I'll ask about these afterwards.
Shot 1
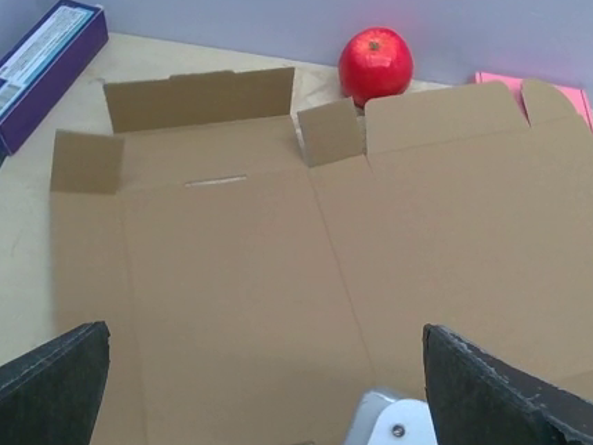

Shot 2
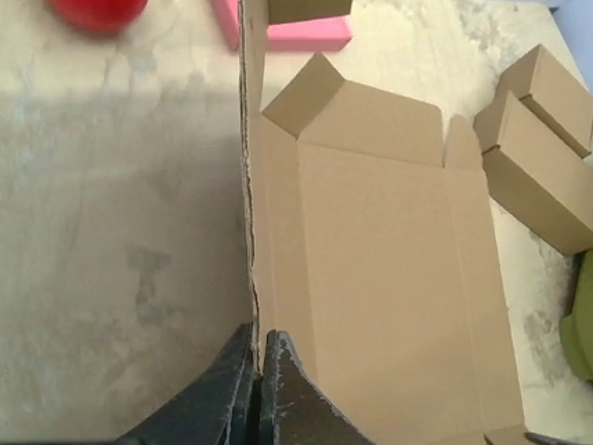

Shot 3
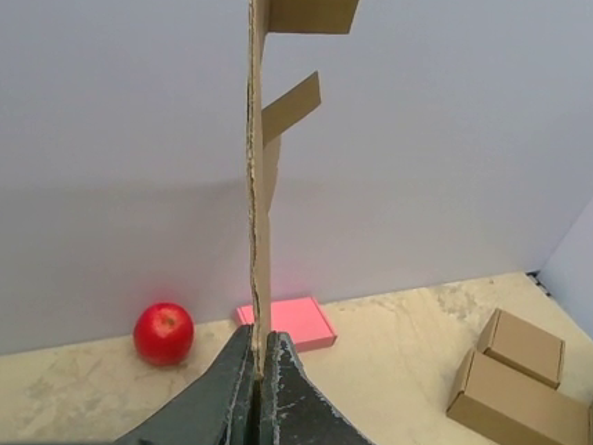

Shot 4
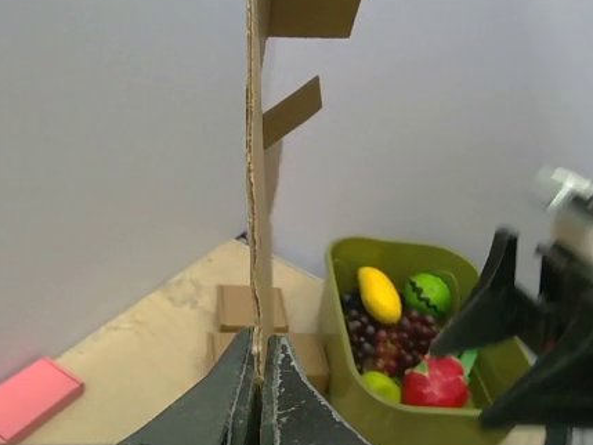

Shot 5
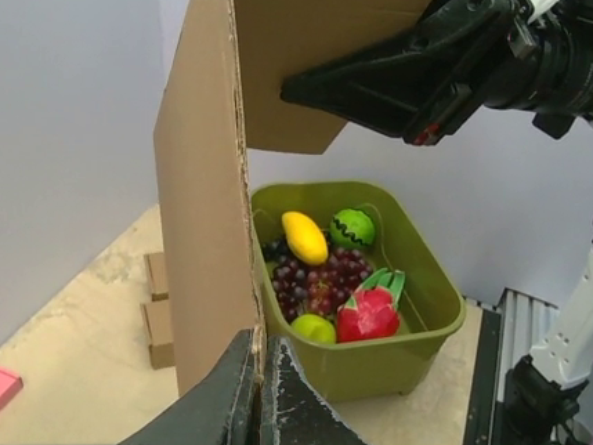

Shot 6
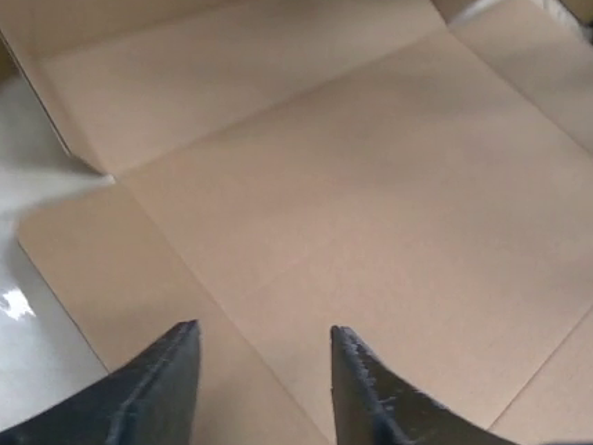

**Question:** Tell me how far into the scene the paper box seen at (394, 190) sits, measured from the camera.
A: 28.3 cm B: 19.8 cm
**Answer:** A

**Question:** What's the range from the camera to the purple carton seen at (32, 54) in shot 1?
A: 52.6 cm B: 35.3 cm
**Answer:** A

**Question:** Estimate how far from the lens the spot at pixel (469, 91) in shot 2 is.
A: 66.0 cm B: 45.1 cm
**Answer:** A

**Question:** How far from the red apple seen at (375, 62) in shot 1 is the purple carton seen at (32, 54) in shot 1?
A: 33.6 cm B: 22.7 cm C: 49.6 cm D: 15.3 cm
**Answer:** A

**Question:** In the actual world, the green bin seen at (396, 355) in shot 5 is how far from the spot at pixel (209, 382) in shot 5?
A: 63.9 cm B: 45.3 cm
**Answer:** A

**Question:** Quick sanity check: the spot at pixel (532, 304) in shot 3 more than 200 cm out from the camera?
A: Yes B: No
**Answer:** B

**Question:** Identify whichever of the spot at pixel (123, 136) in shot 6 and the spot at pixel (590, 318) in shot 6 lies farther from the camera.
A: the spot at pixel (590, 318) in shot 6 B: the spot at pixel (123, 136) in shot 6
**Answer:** A

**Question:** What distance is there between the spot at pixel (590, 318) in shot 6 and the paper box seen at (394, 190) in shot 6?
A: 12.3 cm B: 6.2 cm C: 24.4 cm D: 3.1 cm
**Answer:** A

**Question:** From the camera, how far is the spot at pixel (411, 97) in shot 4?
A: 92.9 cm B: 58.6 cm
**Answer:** A

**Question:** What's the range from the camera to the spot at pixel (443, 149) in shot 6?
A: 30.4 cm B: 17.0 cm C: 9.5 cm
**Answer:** A

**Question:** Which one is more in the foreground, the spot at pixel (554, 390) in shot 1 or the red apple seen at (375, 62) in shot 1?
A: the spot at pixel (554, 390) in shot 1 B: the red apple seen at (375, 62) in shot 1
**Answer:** A

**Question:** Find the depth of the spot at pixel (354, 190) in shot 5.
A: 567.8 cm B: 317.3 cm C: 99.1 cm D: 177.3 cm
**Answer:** C

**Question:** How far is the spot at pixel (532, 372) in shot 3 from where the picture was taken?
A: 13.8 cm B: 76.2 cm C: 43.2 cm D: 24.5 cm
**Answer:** B

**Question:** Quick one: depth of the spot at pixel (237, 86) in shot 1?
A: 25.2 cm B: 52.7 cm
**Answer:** B

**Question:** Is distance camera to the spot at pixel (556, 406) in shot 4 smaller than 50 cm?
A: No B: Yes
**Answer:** B

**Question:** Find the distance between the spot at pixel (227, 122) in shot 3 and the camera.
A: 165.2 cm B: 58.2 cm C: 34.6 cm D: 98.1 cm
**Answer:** B

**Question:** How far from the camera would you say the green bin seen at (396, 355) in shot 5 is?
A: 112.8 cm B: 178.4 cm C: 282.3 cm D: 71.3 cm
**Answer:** D

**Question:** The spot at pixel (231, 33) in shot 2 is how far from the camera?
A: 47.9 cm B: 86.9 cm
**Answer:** A

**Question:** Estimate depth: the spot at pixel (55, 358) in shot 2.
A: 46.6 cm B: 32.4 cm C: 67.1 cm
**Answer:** B

